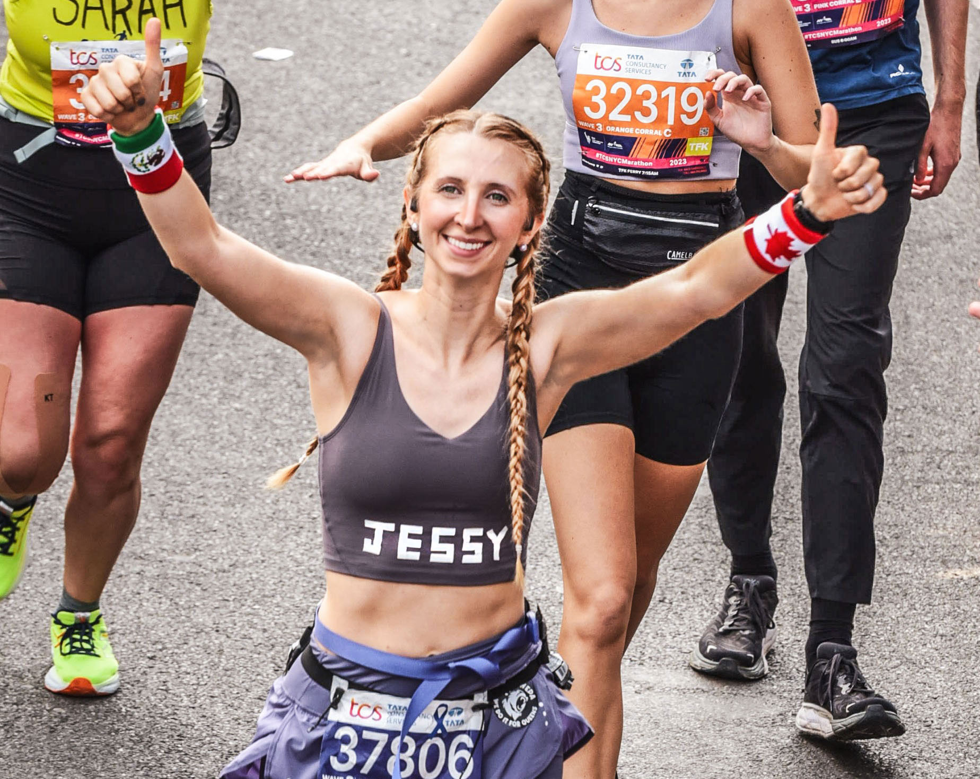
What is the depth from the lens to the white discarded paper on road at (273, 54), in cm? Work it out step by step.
Opposite edges: (254, 52), (292, 56)
True size across the line of sight ≈ 23.3 cm
Size in the image = √((292 − 254)² + (56 − 52)²) = 38 px
Focal length ≈ 3160 px
Distance from the camera = focal length × true size / size in the image = 3160 × 23.3 / 38 = 1937.6 cm
